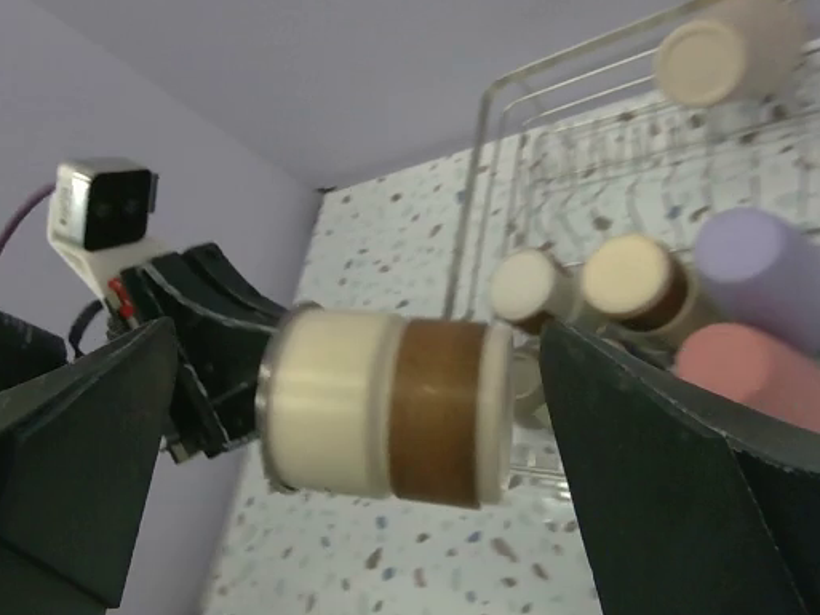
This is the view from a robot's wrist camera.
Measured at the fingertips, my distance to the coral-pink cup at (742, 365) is 31 centimeters.
